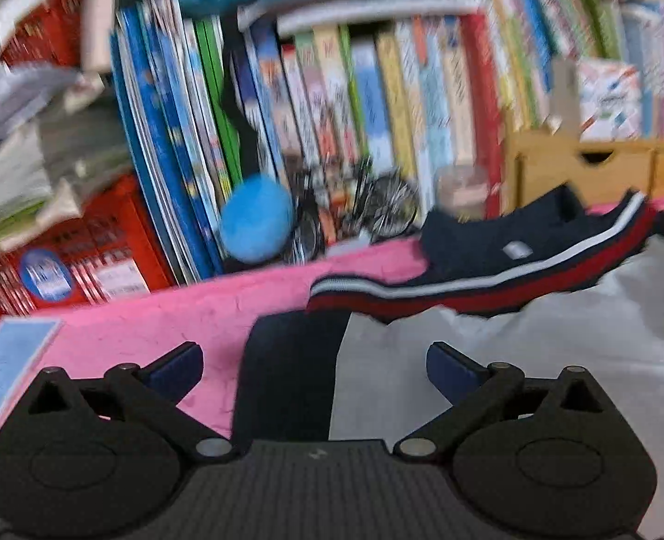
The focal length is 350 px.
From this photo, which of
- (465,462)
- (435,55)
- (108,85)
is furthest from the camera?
(435,55)

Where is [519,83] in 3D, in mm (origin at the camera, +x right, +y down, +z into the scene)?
(222, -214, 319)

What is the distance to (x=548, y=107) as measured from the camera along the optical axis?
0.330 meters

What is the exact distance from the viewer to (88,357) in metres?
0.270

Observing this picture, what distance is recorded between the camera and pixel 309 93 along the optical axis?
0.964 feet

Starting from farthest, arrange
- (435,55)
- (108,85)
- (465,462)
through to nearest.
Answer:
(435,55) → (108,85) → (465,462)

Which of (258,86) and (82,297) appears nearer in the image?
(258,86)

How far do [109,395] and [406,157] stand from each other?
33.8 centimetres

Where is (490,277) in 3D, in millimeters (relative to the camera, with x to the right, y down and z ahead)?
(113, 6, 229)

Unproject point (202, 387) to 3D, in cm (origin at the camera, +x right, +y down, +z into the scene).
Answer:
(-9.3, 8.5, 22.8)

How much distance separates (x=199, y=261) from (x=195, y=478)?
0.306 meters

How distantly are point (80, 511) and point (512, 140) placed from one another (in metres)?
0.384

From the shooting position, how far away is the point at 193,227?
315 millimetres

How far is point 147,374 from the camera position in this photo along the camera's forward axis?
9.0 centimetres

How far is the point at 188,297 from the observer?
0.318 metres

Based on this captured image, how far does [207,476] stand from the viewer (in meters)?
0.050

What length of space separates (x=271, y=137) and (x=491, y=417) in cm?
29.8

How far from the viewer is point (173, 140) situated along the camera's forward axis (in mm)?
272

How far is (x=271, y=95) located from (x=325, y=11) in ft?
0.310

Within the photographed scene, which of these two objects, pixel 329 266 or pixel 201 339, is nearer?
pixel 201 339

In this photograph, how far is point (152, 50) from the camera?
0.227 meters

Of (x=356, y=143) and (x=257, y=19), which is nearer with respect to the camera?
(x=257, y=19)

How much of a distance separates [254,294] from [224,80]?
19.7cm
